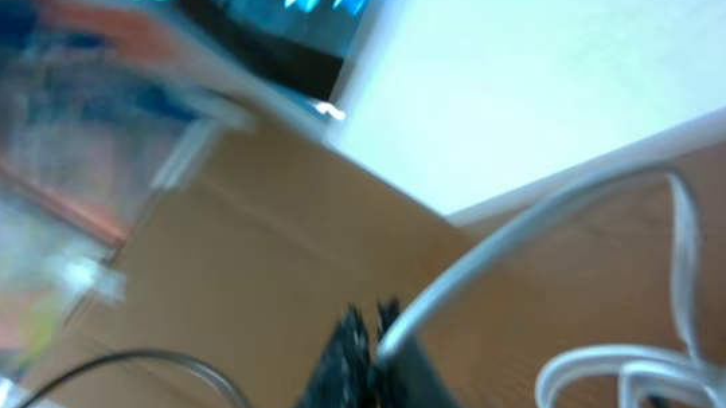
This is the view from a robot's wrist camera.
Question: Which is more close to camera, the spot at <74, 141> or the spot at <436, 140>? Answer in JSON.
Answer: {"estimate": "spot at <436, 140>"}

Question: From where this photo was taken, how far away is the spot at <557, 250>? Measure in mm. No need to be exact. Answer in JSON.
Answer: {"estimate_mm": 565}

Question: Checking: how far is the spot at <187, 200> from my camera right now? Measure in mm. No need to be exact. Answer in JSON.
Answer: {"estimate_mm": 934}

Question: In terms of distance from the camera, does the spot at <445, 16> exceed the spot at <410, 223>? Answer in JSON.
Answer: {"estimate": false}

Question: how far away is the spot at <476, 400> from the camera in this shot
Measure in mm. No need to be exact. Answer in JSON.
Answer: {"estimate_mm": 554}

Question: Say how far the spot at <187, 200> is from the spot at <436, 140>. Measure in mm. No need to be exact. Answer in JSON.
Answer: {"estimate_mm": 544}

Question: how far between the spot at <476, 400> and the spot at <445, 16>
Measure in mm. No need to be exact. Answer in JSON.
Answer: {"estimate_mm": 471}

